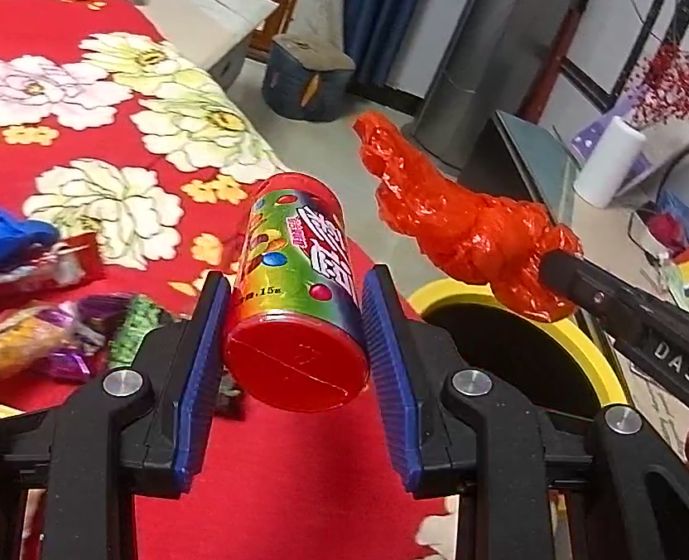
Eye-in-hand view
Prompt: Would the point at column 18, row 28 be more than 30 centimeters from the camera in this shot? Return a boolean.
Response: true

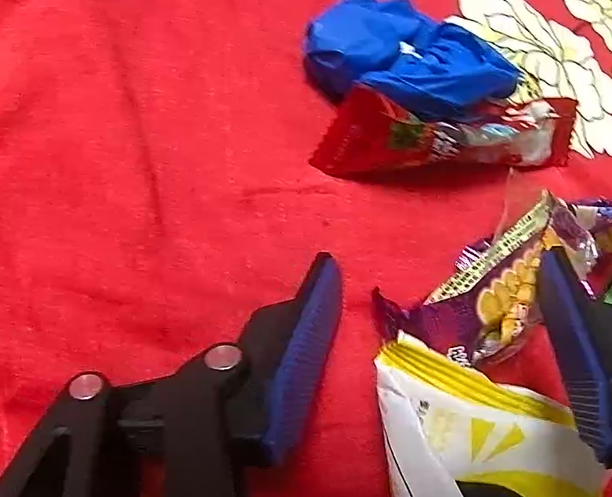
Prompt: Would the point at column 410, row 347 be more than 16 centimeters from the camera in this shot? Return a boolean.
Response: false

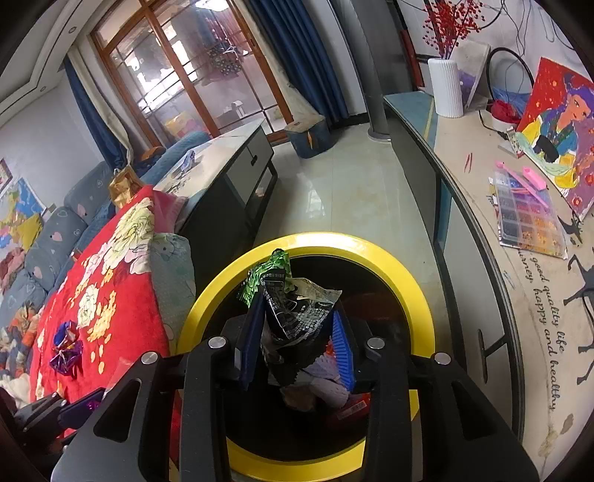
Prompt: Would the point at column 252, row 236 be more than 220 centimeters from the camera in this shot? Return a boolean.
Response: false

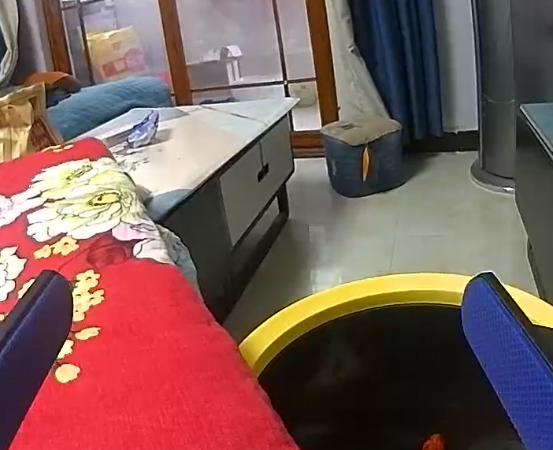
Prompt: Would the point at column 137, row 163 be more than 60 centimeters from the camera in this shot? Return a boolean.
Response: true

